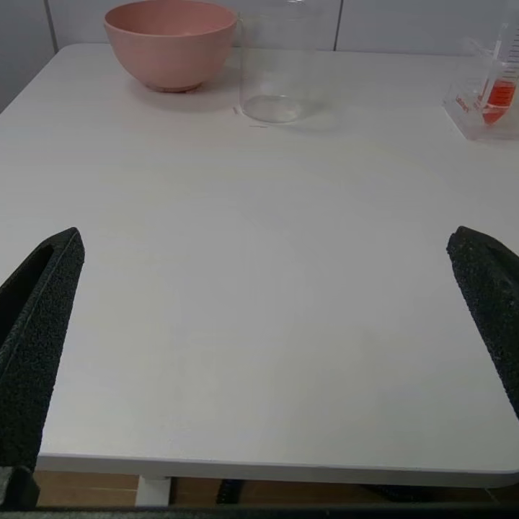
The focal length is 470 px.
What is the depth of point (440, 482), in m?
0.23
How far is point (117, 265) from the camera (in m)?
0.33
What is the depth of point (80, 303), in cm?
30.3
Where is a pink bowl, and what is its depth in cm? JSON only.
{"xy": [190, 38], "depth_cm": 46.4}
